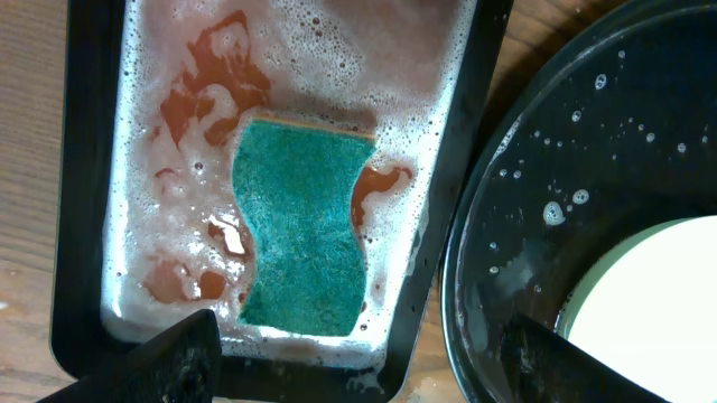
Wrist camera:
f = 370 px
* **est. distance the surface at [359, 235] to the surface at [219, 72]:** 12.0 cm
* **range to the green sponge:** 19.5 cm
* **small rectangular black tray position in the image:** [83, 168]
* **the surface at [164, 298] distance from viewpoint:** 21.8 cm
